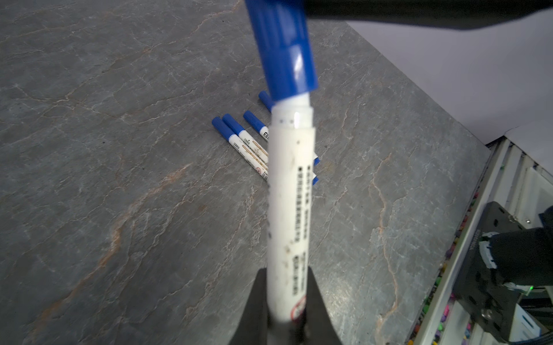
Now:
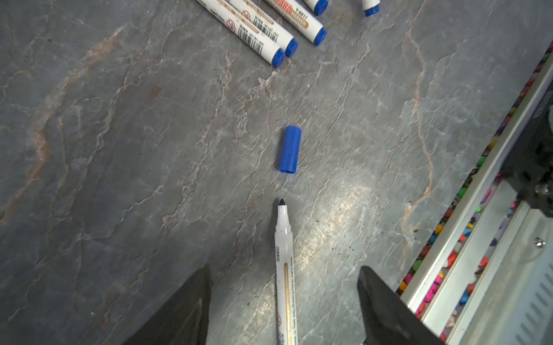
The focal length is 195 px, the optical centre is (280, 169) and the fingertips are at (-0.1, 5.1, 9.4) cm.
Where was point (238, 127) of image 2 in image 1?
[253, 238]
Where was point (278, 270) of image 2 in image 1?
out of view
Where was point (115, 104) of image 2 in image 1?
[173, 214]
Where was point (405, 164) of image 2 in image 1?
[376, 280]
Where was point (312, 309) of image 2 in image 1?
out of view
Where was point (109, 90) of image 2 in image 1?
[172, 203]
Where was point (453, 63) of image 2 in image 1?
[405, 203]
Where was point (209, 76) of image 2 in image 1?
[239, 200]
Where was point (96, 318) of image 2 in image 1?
out of view
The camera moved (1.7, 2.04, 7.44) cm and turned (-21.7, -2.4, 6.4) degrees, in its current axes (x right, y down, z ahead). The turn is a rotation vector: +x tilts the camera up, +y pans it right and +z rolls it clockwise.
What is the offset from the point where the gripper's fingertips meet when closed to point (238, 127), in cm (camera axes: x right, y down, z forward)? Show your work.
Same point in image 1: (253, 238)
Lens distortion: small, but non-square pixels can throw off triangulation
Depth by eye ≈ 15.7 cm
Right of the camera ≈ -3.4 cm
Down from the camera ≈ -3.2 cm
Offset = (right, down, depth) − fingertips = (-3.4, -3.2, 15.7) − (-0.1, 5.1, 9.4) = (-3.3, -8.3, 6.3) cm
Between the fingers? no
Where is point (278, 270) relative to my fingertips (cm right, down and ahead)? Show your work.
Same point in image 1: out of view, so can't triangulate
Depth by eye ≈ 14.0 cm
Right of the camera ≈ -0.1 cm
Down from the camera ≈ 6.8 cm
Offset = (right, down, depth) − fingertips = (-0.1, 6.8, 14.0) − (-0.1, 5.1, 9.4) = (0.0, 1.7, 4.6) cm
Between the fingers? no
